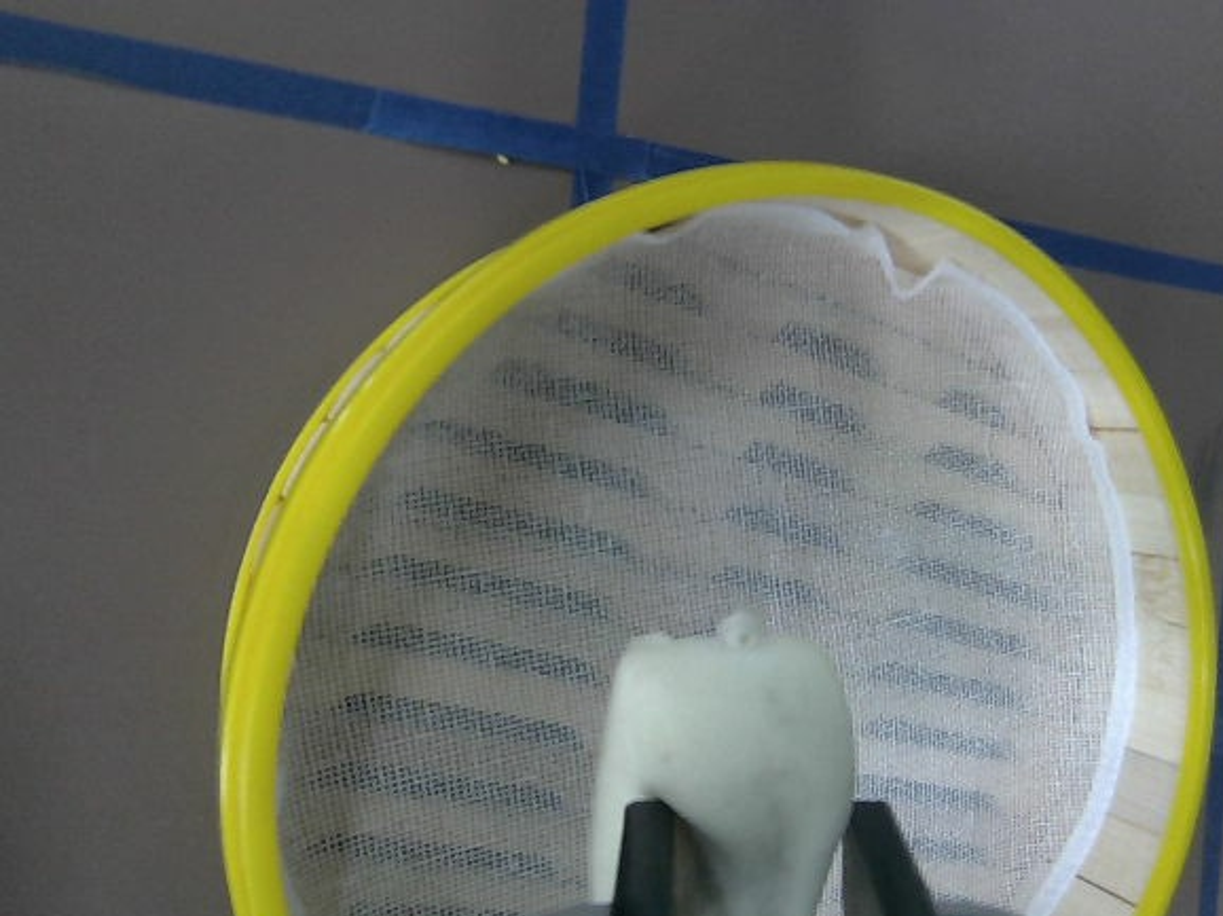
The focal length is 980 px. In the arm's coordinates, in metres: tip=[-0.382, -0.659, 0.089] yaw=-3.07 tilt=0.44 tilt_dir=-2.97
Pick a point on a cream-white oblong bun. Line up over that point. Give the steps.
Cream-white oblong bun: pixel (726, 724)
Going straight down, the gripper lands at: (758, 862)
Error right in the image ≈ -0.006 m
Error up in the image ≈ 0.025 m
Image right, in the arm's axes = (cos(yaw), sin(yaw)) = (cos(-3.07), sin(-3.07)) = (-0.997, -0.072)
Image up, in the arm's axes = (-sin(yaw), cos(yaw)) = (0.072, -0.997)
Move = error right · image right + error up · image up = -0.006 · (-0.997, -0.072) + 0.025 · (0.072, -0.997) = (0.008, -0.024) m
Target = tip + move = (-0.382, -0.659) + (0.008, -0.024) = (-0.374, -0.683) m
Length of the move = √(0.008² + (-0.024)²) = 0.025 m
Lined up to begin with (within 0.02 m)? 0.025 ≥ 0.02, so no
